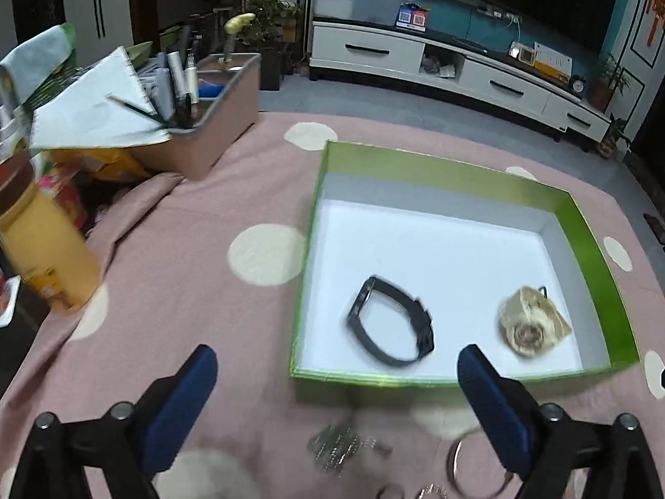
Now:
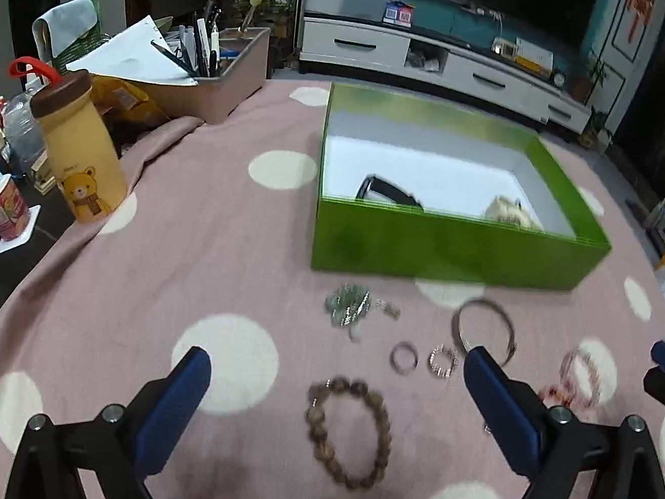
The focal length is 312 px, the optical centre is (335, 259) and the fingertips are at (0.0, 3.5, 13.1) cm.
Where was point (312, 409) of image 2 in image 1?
out of view
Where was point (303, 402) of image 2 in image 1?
out of view
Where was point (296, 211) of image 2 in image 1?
[280, 317]
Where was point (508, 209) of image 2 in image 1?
[532, 311]
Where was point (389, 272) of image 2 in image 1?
[381, 402]
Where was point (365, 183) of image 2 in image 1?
[364, 291]
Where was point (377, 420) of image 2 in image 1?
out of view
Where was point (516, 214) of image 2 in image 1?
[540, 320]
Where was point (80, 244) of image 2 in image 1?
[55, 347]
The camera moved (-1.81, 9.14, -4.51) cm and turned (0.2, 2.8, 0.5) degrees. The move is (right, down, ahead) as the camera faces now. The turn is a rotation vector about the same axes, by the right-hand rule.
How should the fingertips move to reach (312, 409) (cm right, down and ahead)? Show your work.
Same point in image 1: out of view, so can't triangulate
Depth ≈ 17.6 cm
Right of the camera ≈ -1.5 cm
Down from the camera ≈ 9.2 cm
From the fingertips = (right, down, depth) − fingertips = (-1.5, 9.2, 17.6) − (0.0, 3.5, 13.1) = (-1.5, 5.7, 4.5) cm
Would closing now pinch that exact spot? no
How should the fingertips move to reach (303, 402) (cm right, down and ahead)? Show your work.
Same point in image 1: out of view, so can't triangulate
Depth ≈ 18.1 cm
Right of the camera ≈ -2.0 cm
Down from the camera ≈ 9.0 cm
From the fingertips = (right, down, depth) − fingertips = (-2.0, 9.0, 18.1) − (0.0, 3.5, 13.1) = (-2.0, 5.5, 5.0) cm
Would closing now pinch that exact spot? no
